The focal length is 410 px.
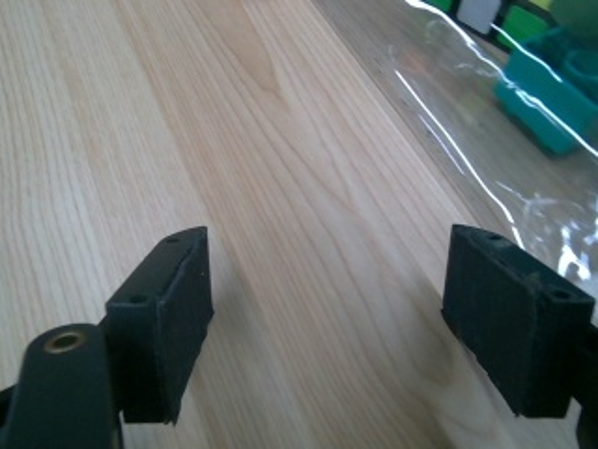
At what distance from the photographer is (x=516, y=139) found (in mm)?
134

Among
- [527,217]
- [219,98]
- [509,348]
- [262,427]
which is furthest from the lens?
[219,98]

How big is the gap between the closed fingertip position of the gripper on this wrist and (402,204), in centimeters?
2.8

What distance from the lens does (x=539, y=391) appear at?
67mm

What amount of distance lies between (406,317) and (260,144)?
69mm

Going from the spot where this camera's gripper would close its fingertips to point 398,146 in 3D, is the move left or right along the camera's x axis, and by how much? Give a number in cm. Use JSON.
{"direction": "right", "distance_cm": 2.5}

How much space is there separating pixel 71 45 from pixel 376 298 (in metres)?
0.148

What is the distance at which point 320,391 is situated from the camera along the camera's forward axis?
0.319 feet

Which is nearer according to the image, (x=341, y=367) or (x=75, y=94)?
(x=341, y=367)

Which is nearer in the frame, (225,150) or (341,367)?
(341,367)

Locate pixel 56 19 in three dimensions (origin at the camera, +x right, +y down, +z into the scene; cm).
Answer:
(-9.8, -8.3, 16.2)

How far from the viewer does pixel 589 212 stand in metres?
0.121

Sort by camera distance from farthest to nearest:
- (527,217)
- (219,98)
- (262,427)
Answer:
(219,98)
(527,217)
(262,427)

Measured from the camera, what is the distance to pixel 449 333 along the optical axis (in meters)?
0.104

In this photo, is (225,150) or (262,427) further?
(225,150)

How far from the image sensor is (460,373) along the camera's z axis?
3.91 inches

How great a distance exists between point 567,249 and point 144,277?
0.369 feet

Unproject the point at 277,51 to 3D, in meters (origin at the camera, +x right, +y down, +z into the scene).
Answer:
(-0.008, -0.066, 0.154)

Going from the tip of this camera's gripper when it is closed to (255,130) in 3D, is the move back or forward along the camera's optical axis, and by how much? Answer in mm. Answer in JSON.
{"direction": "forward", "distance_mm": 23}

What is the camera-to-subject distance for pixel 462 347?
0.102m

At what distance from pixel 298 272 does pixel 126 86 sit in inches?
3.68

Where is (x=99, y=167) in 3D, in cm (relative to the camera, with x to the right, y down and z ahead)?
(-6.3, -1.8, 12.8)

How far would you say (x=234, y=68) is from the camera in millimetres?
149

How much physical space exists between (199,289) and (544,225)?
0.100m

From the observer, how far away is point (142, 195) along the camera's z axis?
12.3 centimetres

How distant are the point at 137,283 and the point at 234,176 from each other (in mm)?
64

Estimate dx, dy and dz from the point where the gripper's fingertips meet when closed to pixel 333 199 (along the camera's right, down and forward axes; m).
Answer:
(0.003, -0.014, 0.010)
